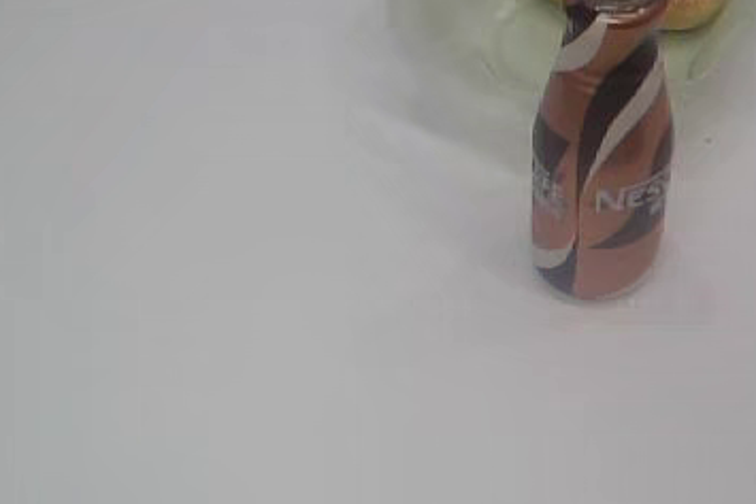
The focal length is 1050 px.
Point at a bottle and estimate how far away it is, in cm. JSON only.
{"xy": [603, 128], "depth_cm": 39.4}
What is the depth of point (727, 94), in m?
0.55
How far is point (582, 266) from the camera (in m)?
0.44
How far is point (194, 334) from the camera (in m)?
0.46
